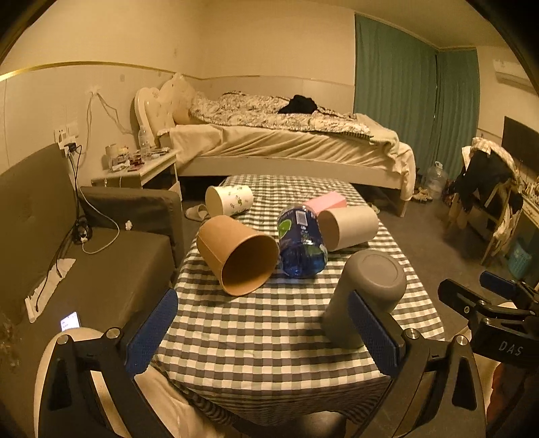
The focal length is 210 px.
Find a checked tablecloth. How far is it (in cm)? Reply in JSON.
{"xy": [270, 337], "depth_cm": 21.3}
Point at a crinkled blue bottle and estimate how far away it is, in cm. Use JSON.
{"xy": [302, 241], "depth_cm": 26.3}
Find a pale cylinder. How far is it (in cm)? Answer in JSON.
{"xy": [347, 227], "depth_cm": 30.7}
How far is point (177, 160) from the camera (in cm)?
129.0
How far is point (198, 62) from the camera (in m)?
1.94
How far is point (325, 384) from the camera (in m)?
0.16
